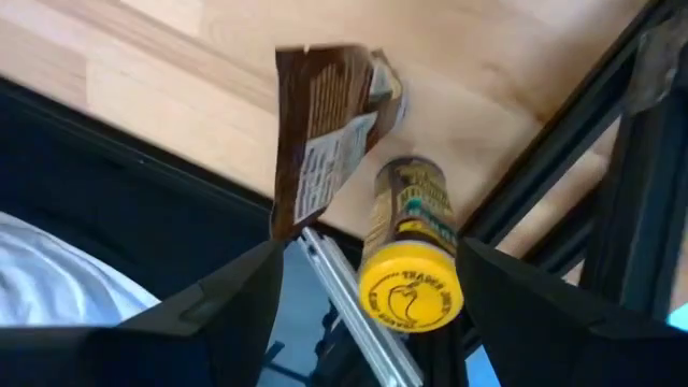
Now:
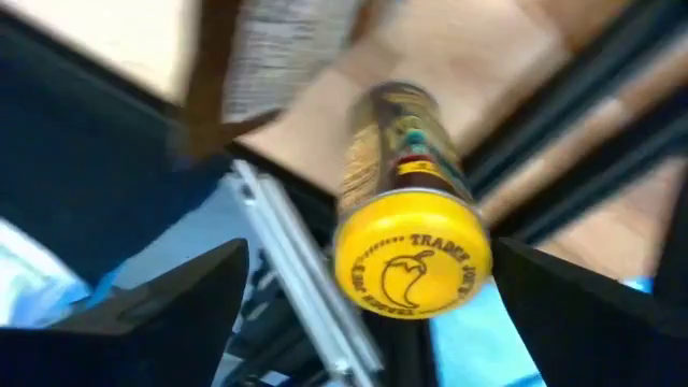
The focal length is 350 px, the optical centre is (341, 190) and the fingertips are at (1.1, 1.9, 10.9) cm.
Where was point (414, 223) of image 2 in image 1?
[405, 263]
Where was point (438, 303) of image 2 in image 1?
[430, 320]
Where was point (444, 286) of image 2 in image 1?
[431, 307]
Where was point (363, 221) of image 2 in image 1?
[374, 263]
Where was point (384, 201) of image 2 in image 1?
[387, 249]
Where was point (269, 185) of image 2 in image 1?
[326, 244]
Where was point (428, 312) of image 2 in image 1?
[424, 326]
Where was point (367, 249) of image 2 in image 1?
[376, 282]
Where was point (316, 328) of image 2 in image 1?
[369, 354]
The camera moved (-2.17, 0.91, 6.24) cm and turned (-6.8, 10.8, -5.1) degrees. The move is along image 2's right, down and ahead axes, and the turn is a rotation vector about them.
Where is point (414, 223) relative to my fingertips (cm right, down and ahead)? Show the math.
Same point in image 1: (405, 263)
Lens distortion: small
With the camera's turn undone = (405, 263) rotated by (6.8, -10.8, 5.1) degrees = (333, 222)
Disparity in x = 333 - 414 = -81 px
Pixels from centre = 333 - 341 = -8 px
Depth = (focal length * move right - pixels from centre * move ahead) / disparity = (350 * (-2.17) - (-8) * 6.24) / (-81) = (-759.5 - (-49.92)) / (-81) = -709.58 / (-81) = 8.8 cm
Right of the camera = (x - centre x) * depth / focal length = (414 - 341) * 8.8 / 350 = 1.8 cm
Down from the camera = (y - centre y) * depth / focal length = (223 - 190) * 8.8 / 350 = 0.8 cm
Offset = (right, down, depth) - fingertips = (1.8, 0.8, 8.8) - (1.1, 1.9, 10.9) = (0.7, -1.1, -2.1) cm
If I closed now, would that point be between the fingertips? maybe
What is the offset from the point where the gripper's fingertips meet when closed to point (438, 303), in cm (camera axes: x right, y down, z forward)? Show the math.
Same point in image 1: (430, 320)
Lens distortion: small
With the camera's turn undone = (430, 320) rotated by (6.8, -10.8, 5.1) degrees = (351, 276)
Disparity in x = 351 - 438 = -87 px
Pixels from centre = 351 - 341 = 10 px
Depth = (focal length * move right - pixels from centre * move ahead) / disparity = (350 * (-2.17) - 10 * 6.24) / (-87) = (-759.5 - 62.4) / (-87) = -821.9 / (-87) = 9.4 cm
Right of the camera = (x - centre x) * depth / focal length = (438 - 341) * 9.4 / 350 = 2.6 cm
Down from the camera = (y - centre y) * depth / focal length = (303 - 190) * 9.4 / 350 = 3.0 cm
Offset = (right, down, depth) - fingertips = (2.6, 3.0, 9.4) - (1.1, 1.9, 10.9) = (1.5, 1.1, -1.5) cm
If I closed now, would that point be between the fingertips? yes
